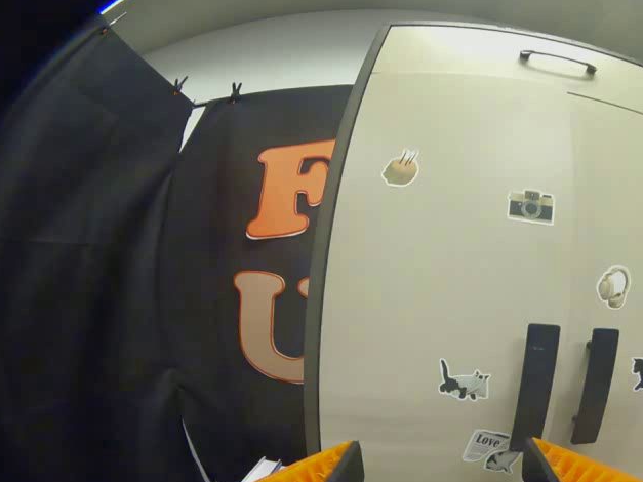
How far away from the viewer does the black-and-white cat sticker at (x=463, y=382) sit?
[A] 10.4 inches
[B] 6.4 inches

A

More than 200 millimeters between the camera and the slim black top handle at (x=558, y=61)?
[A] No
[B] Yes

B

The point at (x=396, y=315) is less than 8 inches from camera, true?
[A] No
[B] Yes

A

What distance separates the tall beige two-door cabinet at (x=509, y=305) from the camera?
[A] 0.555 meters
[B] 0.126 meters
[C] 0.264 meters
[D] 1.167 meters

C

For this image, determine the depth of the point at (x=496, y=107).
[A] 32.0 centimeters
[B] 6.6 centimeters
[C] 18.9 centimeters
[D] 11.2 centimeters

A

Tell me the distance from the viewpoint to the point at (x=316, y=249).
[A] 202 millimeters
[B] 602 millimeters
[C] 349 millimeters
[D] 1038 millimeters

C

